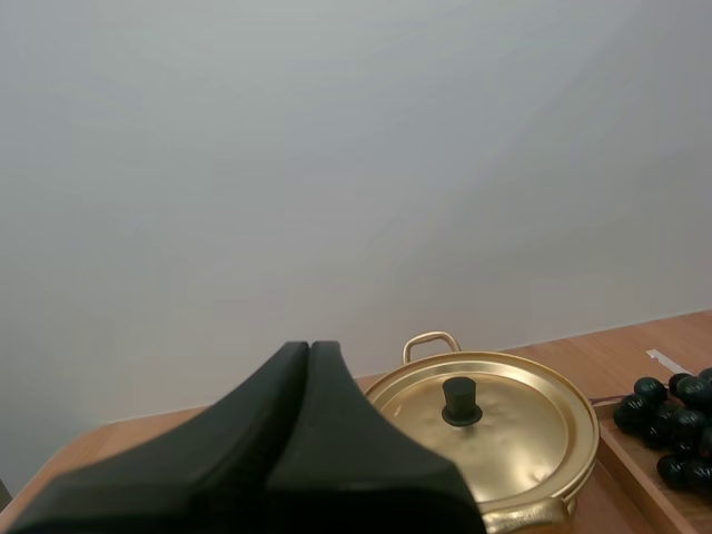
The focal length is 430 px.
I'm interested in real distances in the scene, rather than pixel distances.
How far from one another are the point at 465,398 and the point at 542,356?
245 millimetres

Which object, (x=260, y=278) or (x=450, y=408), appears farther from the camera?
(x=260, y=278)

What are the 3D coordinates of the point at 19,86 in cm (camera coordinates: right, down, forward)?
(-32.1, -16.8, 40.0)

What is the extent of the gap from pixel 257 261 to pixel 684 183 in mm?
483

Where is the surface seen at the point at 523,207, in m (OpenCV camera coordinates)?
(0.175, -0.064, 0.475)

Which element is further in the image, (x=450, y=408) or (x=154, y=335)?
(x=154, y=335)

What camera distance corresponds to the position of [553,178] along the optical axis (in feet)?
1.53

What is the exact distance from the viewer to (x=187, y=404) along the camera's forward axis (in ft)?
1.72

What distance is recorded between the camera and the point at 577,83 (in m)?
0.44

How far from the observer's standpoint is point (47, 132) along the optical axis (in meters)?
0.41

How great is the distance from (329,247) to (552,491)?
1.029 ft

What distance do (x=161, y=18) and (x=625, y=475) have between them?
53.4 cm

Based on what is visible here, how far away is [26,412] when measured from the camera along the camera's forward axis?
1.687 feet

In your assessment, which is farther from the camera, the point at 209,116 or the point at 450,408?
the point at 209,116

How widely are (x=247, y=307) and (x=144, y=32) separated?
28.8 cm

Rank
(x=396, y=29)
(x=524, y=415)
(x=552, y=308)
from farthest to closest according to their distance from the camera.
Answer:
(x=552, y=308), (x=396, y=29), (x=524, y=415)

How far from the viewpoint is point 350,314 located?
1.645 ft

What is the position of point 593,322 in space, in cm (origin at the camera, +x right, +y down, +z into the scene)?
(27.8, 6.8, 52.1)

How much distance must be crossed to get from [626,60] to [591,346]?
12.12 inches

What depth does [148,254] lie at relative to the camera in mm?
464

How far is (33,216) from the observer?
1.443 feet

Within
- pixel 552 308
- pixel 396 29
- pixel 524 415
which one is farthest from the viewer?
pixel 552 308

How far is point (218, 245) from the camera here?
1.529 feet
